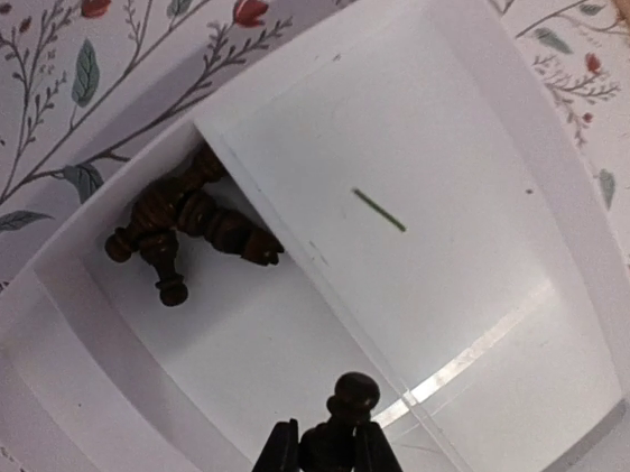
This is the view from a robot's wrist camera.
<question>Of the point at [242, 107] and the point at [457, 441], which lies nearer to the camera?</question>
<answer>The point at [242, 107]</answer>
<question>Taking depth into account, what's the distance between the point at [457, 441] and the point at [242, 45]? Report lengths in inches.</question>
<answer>7.9 inches</answer>
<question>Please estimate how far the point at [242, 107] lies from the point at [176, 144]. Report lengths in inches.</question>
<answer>1.2 inches</answer>
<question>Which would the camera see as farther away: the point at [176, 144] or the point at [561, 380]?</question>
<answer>The point at [561, 380]</answer>
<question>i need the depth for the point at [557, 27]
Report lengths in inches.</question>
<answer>5.5 inches</answer>
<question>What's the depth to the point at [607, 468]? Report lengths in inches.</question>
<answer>5.7 inches</answer>
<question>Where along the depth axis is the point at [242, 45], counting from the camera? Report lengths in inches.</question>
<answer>5.4 inches</answer>
